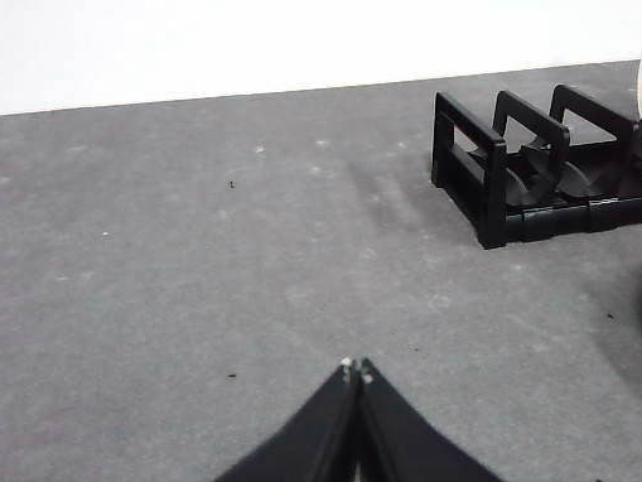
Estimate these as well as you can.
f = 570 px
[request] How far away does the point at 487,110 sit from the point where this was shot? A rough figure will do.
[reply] The estimated depth of the point at 487,110 from the camera is 0.66 metres.
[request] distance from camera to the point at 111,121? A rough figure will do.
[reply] Measured from the camera, the point at 111,121 is 0.67 metres away.
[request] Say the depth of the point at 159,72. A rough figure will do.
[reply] Seen from the camera, the point at 159,72 lies at a depth of 0.72 metres.
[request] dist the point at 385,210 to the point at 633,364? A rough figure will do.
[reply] The distance of the point at 385,210 from the point at 633,364 is about 0.22 metres.
